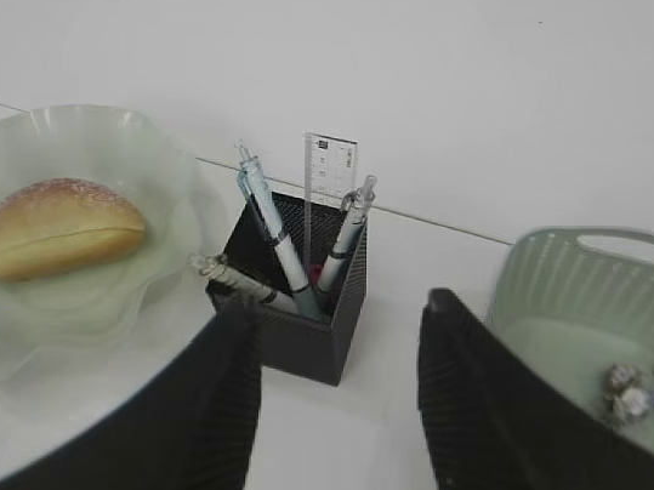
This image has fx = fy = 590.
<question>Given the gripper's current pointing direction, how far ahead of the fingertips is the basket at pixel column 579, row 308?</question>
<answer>Roughly 0.229 meters.</answer>
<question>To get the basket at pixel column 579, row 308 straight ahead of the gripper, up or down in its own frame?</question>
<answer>To aim directly at the basket at pixel column 579, row 308, the end effector must shift, in its own frame, down.</answer>
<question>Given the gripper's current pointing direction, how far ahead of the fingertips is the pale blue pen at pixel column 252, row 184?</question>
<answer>Roughly 0.215 meters.</answer>
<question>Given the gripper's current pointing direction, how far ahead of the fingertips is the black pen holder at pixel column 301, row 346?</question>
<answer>Roughly 0.181 meters.</answer>
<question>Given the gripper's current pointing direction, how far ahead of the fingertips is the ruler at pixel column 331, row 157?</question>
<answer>Roughly 0.201 meters.</answer>
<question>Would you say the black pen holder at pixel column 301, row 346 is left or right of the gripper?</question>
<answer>Confirmed: left.</answer>
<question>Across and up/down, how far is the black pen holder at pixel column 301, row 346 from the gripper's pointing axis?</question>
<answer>It's 0.018 meters to the left and 0.160 meters down.</answer>
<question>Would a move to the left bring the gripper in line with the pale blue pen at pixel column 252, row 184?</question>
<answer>yep</answer>
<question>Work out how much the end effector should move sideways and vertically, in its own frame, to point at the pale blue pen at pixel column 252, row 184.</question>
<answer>Aligning the claw with the pale blue pen at pixel column 252, row 184 in the gripper's frame takes 0.045 meters to the left and 0.070 meters down.</answer>
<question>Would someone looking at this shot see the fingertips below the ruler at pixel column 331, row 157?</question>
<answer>Yep.</answer>
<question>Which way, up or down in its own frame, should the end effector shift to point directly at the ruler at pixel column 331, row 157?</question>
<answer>In the tool frame, pointing straight at the ruler at pixel column 331, row 157 requires the gripper to move down.</answer>
